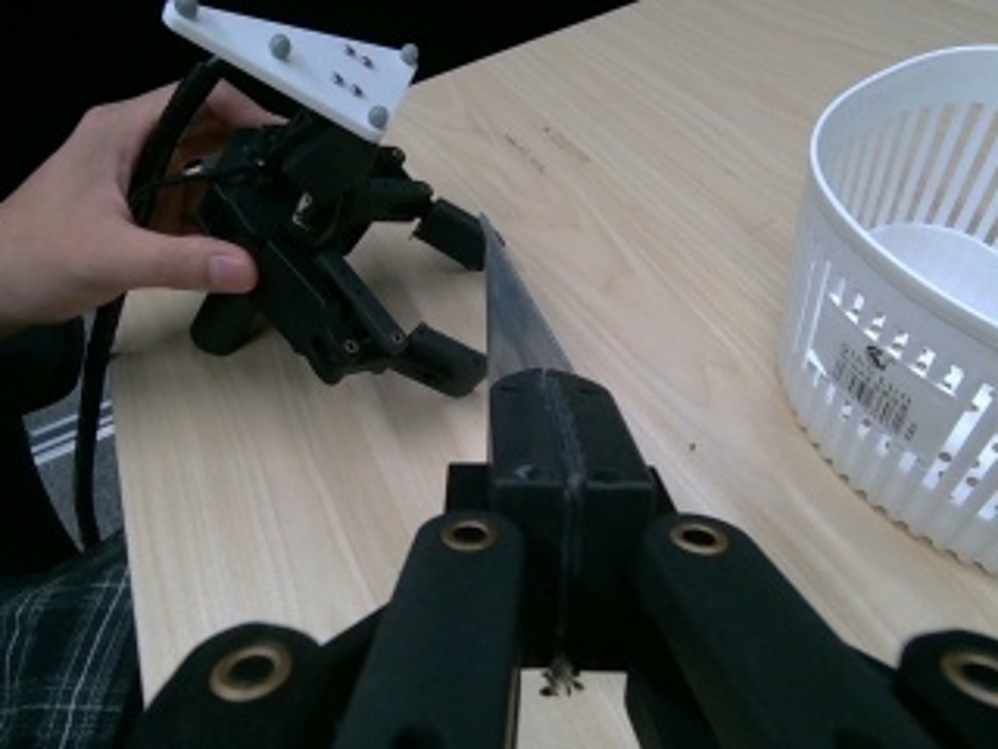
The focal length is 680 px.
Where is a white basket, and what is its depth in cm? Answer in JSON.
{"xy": [962, 341], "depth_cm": 16.5}
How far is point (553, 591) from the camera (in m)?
0.079
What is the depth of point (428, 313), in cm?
33.8
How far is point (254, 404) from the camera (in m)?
0.316
